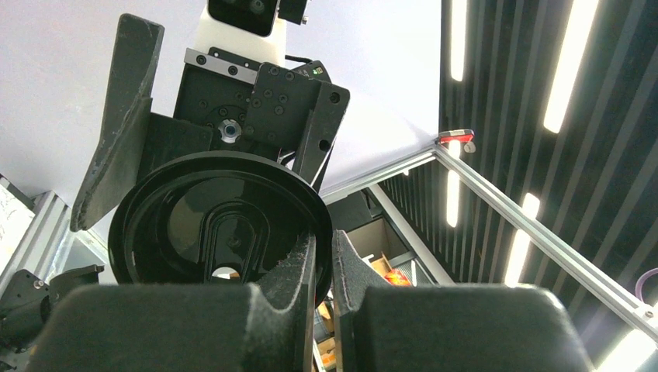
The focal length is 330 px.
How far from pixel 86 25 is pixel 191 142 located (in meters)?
0.55

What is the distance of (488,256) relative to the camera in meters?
3.37

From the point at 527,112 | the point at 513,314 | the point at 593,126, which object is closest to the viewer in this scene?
the point at 513,314

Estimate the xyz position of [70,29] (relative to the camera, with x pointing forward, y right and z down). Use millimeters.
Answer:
(568, -448, -275)

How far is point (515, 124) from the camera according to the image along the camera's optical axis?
7.777 feet

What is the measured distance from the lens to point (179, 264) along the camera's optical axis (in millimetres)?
153

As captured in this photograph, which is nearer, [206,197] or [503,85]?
[206,197]

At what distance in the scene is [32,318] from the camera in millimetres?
477

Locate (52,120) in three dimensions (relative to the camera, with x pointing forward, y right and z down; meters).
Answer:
(0.636, -0.536, -0.133)

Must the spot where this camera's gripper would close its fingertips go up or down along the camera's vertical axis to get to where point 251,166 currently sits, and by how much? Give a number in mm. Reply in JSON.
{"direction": "up", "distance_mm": 28}

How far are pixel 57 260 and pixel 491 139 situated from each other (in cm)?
275.1

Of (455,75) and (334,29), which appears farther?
(455,75)

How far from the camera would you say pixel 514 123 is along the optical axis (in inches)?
93.82

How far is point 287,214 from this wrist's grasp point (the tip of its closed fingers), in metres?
0.02

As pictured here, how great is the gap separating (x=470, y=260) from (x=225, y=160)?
13.087ft

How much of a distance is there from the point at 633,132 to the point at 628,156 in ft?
0.46

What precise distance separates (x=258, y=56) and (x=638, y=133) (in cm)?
224.6

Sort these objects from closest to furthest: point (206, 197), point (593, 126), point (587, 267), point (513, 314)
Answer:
point (513, 314) < point (206, 197) < point (587, 267) < point (593, 126)

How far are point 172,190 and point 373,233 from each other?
430.0cm

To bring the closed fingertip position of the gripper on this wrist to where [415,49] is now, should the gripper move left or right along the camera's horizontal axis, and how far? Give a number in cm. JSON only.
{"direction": "right", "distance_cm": 20.5}

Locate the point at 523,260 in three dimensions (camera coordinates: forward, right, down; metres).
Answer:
(2.875, 1.674, 0.612)

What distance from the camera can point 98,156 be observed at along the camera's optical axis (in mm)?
155

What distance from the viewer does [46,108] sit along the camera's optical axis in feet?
2.04

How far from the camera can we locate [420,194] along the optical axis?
4.14 metres

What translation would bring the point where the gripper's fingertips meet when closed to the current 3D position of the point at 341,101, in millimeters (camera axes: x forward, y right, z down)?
(65, 9, -75)

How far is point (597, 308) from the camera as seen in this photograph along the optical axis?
2.39 meters
